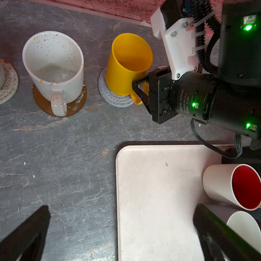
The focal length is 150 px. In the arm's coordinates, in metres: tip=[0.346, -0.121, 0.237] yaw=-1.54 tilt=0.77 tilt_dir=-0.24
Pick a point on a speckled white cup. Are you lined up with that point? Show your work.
Speckled white cup: pixel (53, 63)
Spot straight below the gripper: (94, 185)
Gap right in the picture ~ -0.097 m
Gap up in the picture ~ 0.226 m
Picture right, in the arm's axes = (cos(yaw), sin(yaw)) = (cos(-1.54), sin(-1.54)) = (0.031, -1.000)
Picture up, in the arm's axes = (-sin(yaw), cos(yaw)) = (1.000, 0.031)
Move = gap right * picture right + gap up * picture up = -0.097 * (0.031, -1.000) + 0.226 * (1.000, 0.031) = (0.223, 0.104) m
Goal = tip + move = (0.346, -0.121) + (0.223, 0.104) = (0.569, -0.017) m
Distance to move = sqrt(0.223**2 + 0.104**2) = 0.246 m
Lined up (within 0.02 m)? 0.246 >= 0.02, so no
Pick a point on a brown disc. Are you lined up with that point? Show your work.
Brown disc: pixel (75, 106)
Spot straight below the gripper: (94, 185)
Gap right in the picture ~ -0.050 m
Gap up in the picture ~ 0.153 m
Picture right, in the arm's axes = (cos(yaw), sin(yaw)) = (cos(-1.54), sin(-1.54)) = (0.031, -1.000)
Picture up, in the arm's axes = (-sin(yaw), cos(yaw)) = (1.000, 0.031)
Move = gap right * picture right + gap up * picture up = -0.050 * (0.031, -1.000) + 0.153 * (1.000, 0.031) = (0.151, 0.055) m
Goal = tip + move = (0.346, -0.121) + (0.151, 0.055) = (0.497, -0.066) m
Distance to move = sqrt(0.151**2 + 0.055**2) = 0.161 m
Lined up (within 0.02 m)? 0.161 >= 0.02, so no
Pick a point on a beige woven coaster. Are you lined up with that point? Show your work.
Beige woven coaster: pixel (5, 90)
Spot straight below the gripper: (94, 185)
Gap right in the picture ~ -0.188 m
Gap up in the picture ~ 0.173 m
Picture right, in the arm's axes = (cos(yaw), sin(yaw)) = (cos(-1.54), sin(-1.54)) = (0.031, -1.000)
Picture up, in the arm's axes = (-sin(yaw), cos(yaw)) = (1.000, 0.031)
Move = gap right * picture right + gap up * picture up = -0.188 * (0.031, -1.000) + 0.173 * (1.000, 0.031) = (0.167, 0.193) m
Goal = tip + move = (0.346, -0.121) + (0.167, 0.193) = (0.513, 0.072) m
Distance to move = sqrt(0.167**2 + 0.193**2) = 0.255 m
Lined up (within 0.02 m)? 0.255 >= 0.02, so no
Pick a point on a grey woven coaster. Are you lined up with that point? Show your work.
Grey woven coaster: pixel (111, 97)
Spot straight below the gripper: (94, 185)
Gap right in the picture ~ 0.030 m
Gap up in the picture ~ 0.185 m
Picture right, in the arm's axes = (cos(yaw), sin(yaw)) = (cos(-1.54), sin(-1.54)) = (0.031, -1.000)
Picture up, in the arm's axes = (-sin(yaw), cos(yaw)) = (1.000, 0.031)
Move = gap right * picture right + gap up * picture up = 0.030 * (0.031, -1.000) + 0.185 * (1.000, 0.031) = (0.186, -0.024) m
Goal = tip + move = (0.346, -0.121) + (0.186, -0.024) = (0.532, -0.145) m
Distance to move = sqrt(0.186**2 + (-0.024)**2) = 0.188 m
Lined up (within 0.02 m)? 0.188 >= 0.02, so no
